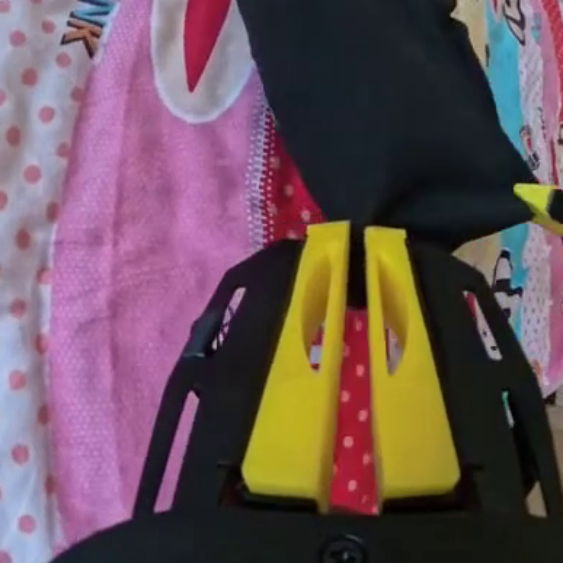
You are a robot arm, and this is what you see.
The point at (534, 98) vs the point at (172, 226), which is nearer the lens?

point at (172, 226)

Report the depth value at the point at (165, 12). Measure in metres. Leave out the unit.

0.21

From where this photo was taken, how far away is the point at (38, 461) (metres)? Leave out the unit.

0.16

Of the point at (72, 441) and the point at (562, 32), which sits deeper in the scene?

point at (562, 32)

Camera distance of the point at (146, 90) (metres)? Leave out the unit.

0.21

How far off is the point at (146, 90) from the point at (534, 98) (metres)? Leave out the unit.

0.63

